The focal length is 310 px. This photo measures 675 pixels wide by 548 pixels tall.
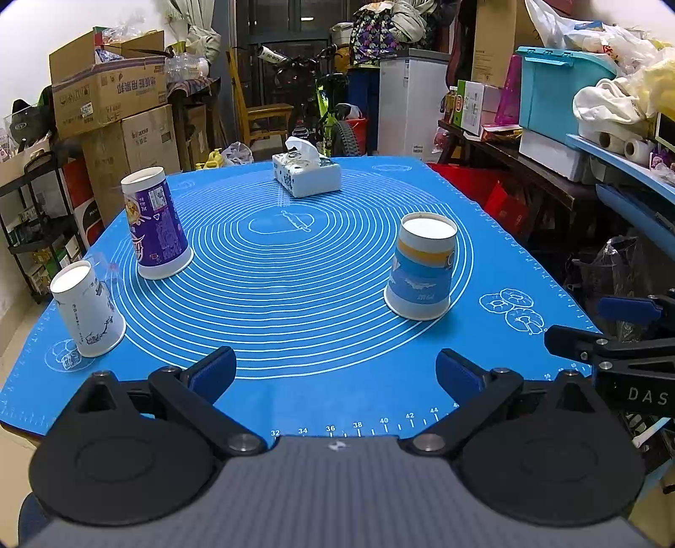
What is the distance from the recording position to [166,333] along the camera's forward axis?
0.272m

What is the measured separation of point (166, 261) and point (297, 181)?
0.257 metres

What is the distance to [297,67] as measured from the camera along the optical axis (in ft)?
4.566

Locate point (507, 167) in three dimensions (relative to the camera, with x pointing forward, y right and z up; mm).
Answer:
(1061, 669, 424)

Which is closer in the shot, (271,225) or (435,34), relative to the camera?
(271,225)

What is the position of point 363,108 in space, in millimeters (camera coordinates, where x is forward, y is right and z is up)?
(2207, 202, 1297)

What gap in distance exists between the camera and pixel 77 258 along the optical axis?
94.8 cm

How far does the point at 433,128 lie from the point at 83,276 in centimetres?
166.1

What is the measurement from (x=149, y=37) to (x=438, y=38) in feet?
6.042

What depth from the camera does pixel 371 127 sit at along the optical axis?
217.7cm

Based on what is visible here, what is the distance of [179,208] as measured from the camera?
51.2 centimetres

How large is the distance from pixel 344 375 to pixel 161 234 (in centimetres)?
25.8

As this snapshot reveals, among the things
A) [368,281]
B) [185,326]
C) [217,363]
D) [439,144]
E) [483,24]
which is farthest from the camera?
[439,144]

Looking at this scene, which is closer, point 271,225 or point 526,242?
point 271,225

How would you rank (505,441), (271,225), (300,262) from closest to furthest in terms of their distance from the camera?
1. (505,441)
2. (300,262)
3. (271,225)

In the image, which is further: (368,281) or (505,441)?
(368,281)

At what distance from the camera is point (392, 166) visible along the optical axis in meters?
0.681

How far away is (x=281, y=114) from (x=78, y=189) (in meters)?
1.515

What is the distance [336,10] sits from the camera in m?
2.391

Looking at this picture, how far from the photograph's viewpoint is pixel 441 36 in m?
1.637

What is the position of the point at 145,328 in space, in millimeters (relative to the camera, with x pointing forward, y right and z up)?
(275, -196, -54)

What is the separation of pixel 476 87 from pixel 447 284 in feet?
3.521

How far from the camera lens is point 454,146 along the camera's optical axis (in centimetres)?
126.7
